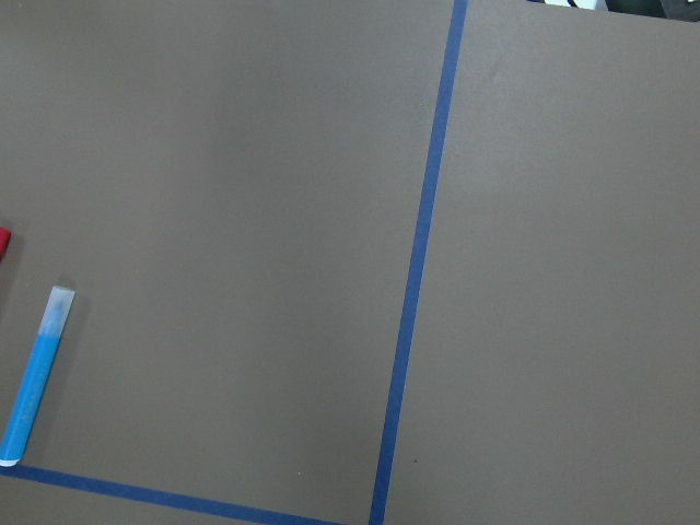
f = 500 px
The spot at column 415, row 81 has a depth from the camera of 38 cm.
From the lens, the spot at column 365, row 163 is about 37 cm away.
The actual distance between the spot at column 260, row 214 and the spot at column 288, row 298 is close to 7 cm.
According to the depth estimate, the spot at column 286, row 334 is 37 cm from the camera.
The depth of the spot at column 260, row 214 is 38 cm.
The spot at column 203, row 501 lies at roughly 36 cm from the camera.
